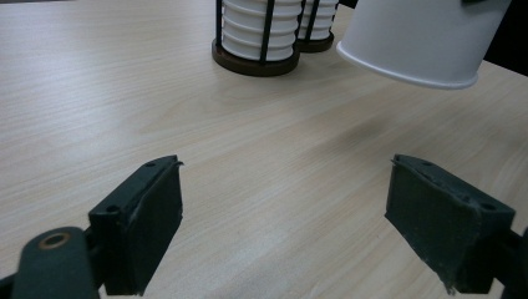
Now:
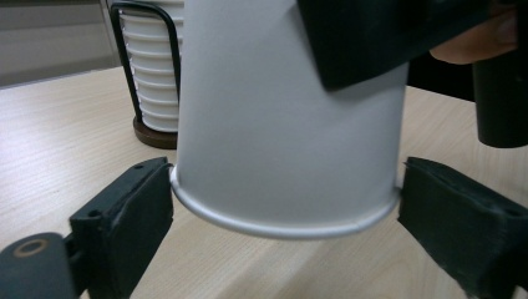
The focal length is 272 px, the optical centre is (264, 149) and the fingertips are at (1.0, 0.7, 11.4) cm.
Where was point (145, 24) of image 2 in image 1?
out of view
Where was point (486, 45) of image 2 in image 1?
out of view
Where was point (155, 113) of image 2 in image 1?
[238, 39]
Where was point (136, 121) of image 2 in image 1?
[214, 45]
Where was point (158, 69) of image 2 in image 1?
out of view
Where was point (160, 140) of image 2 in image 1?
[239, 64]
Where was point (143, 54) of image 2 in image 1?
out of view
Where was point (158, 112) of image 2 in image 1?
[242, 38]
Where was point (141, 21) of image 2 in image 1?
out of view
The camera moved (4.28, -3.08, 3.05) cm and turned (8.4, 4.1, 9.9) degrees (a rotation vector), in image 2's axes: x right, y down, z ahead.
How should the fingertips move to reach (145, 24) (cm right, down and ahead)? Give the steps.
Match in image 1: out of view, so can't triangulate
Depth ≈ 22.1 cm
Right of the camera ≈ -9.8 cm
Down from the camera ≈ -10.3 cm
From the fingertips = (right, down, depth) − fingertips = (-9.8, -10.3, 22.1) − (1.0, 0.7, 11.4) = (-10.8, -11.0, 10.7) cm
Is that point where the fingertips would close? no
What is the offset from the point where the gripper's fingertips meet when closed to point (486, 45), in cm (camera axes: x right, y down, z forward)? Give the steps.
Match in image 1: out of view, so can't triangulate
Depth ≈ 10.6 cm
Right of the camera ≈ 8.8 cm
Down from the camera ≈ -4.1 cm
From the fingertips = (right, down, depth) − fingertips = (8.8, -4.1, 10.6) − (1.0, 0.7, 11.4) = (7.8, -4.8, -0.8) cm
Is that point where the fingertips would close? no
